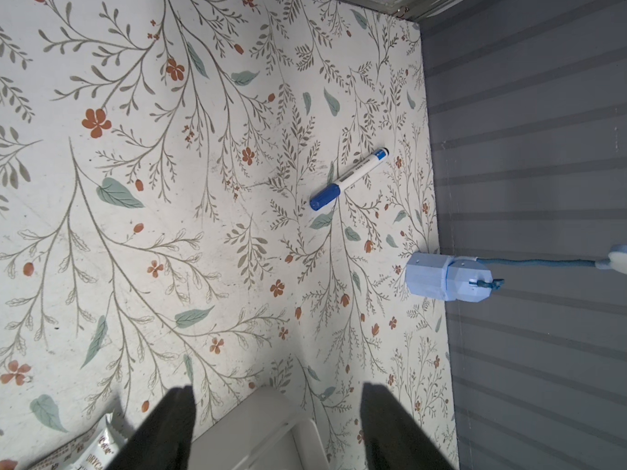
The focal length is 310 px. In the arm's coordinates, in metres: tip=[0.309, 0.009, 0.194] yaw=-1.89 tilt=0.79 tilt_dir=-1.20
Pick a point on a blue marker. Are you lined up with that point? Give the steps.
Blue marker: pixel (350, 179)
Going straight down, the gripper lands at: (130, 298)
Gap right in the image: about 0.234 m
Gap up in the image: about 0.102 m
Image right, in the arm's axes = (cos(yaw), sin(yaw)) = (cos(-1.89), sin(-1.89)) = (-0.314, -0.949)
Image up, in the arm's axes = (-sin(yaw), cos(yaw)) = (0.949, -0.314)
Move = gap right * image right + gap up * image up = 0.234 * (-0.314, -0.949) + 0.102 * (0.949, -0.314) = (0.023, -0.254) m
Goal = tip + move = (0.309, 0.009) + (0.023, -0.254) = (0.332, -0.245) m
Distance to move = sqrt(0.023^2 + (-0.254)^2) = 0.255 m
Lined up (within 0.02 m)? 0.255 >= 0.02, so no
